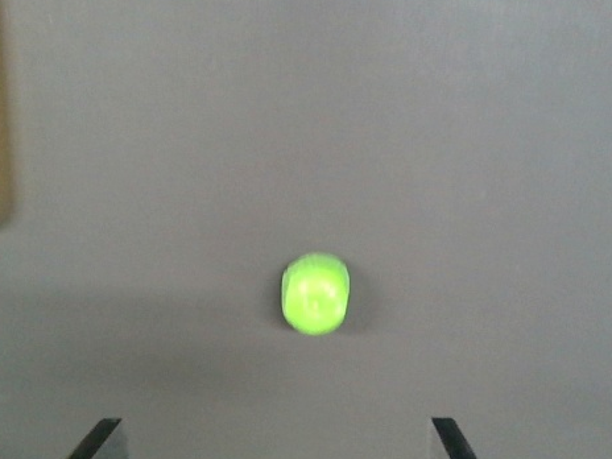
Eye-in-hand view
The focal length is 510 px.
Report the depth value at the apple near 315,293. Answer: 48.1 cm
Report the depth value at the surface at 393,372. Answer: 55.7 cm
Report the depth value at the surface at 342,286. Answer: 49.2 cm
